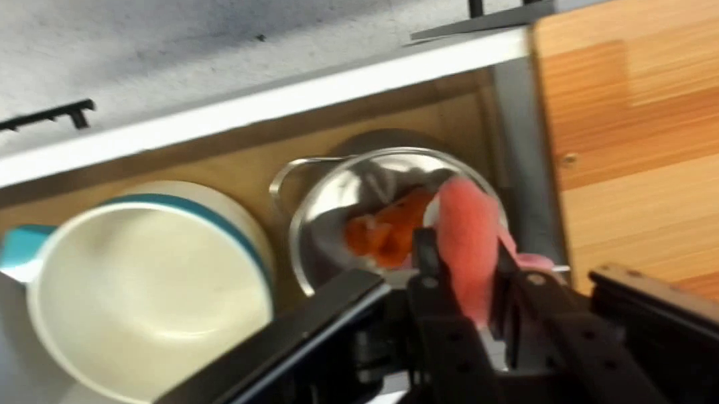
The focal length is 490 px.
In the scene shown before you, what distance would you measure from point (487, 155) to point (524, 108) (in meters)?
0.058

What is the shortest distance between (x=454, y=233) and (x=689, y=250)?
0.158 meters

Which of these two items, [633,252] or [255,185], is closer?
[633,252]

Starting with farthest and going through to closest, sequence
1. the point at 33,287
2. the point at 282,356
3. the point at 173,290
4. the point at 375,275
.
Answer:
1. the point at 173,290
2. the point at 33,287
3. the point at 375,275
4. the point at 282,356

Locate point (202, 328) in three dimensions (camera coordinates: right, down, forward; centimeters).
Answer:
(-9.6, 7.8, 30.6)

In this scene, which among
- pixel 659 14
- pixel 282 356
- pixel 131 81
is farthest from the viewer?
pixel 131 81

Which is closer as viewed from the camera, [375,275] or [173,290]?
[375,275]

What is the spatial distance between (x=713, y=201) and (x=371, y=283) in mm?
190

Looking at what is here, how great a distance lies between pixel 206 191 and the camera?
27.9 centimetres

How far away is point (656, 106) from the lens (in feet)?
0.694

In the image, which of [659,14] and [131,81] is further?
[131,81]

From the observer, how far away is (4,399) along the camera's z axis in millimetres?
285

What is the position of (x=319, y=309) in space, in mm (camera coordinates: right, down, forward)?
(-9, 25, 114)

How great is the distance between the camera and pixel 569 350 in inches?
3.58

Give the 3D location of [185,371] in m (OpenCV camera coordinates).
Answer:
(-0.102, 0.099, 0.291)

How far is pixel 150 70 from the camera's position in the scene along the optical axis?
0.770 metres

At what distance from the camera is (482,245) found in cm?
13.6

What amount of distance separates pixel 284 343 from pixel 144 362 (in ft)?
0.752

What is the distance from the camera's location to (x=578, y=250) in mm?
229

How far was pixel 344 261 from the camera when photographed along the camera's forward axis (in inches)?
11.92

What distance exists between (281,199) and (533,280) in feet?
0.685

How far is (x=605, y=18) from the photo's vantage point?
205 mm

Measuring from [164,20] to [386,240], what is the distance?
628mm
